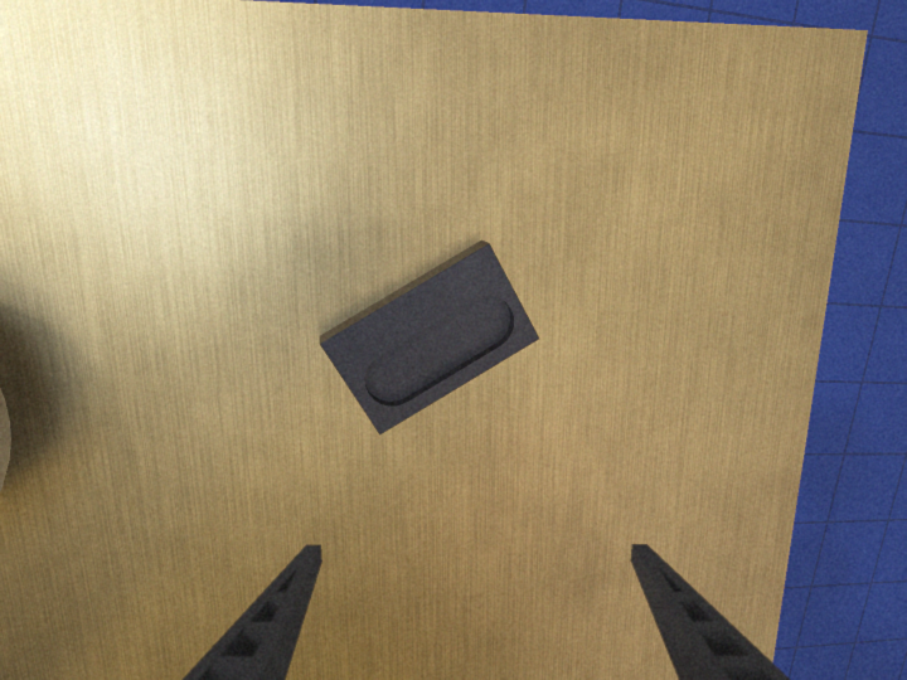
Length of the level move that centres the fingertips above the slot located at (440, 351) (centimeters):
2
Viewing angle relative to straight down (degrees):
18
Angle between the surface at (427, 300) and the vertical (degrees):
90
